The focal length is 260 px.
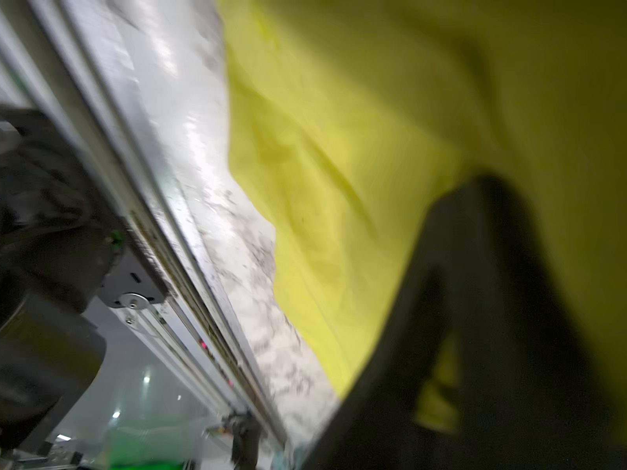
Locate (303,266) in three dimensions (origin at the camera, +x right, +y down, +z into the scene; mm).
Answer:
(-6, 19, 165)

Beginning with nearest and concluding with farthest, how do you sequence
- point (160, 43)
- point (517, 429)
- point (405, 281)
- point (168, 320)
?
point (517, 429) → point (405, 281) → point (160, 43) → point (168, 320)

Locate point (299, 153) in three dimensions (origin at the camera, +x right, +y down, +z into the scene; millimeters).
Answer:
(-7, -36, 123)

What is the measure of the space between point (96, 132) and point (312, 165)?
124 mm

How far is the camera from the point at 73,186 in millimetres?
142

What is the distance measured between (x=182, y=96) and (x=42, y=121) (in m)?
0.077

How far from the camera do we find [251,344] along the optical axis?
269 millimetres

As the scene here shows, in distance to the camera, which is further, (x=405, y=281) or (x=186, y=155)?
(x=186, y=155)

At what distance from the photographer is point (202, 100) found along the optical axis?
0.124 m

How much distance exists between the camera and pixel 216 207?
166 mm

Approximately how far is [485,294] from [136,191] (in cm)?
19.2

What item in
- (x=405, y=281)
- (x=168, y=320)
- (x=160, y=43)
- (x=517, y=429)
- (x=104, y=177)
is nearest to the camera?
(x=517, y=429)

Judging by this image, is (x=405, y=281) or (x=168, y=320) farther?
(x=168, y=320)

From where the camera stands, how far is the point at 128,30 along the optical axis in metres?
0.109

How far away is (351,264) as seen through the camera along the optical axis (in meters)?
0.144

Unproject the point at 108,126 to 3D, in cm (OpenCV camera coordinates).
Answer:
(-11.4, -5.6, 14.1)

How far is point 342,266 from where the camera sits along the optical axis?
14.8cm

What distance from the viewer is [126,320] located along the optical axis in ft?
0.789

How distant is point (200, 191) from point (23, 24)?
9.6 centimetres

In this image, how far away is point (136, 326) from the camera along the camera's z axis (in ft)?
0.804

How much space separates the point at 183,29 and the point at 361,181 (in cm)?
9.6

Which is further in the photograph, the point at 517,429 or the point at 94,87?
the point at 94,87

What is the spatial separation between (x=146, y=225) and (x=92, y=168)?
45mm
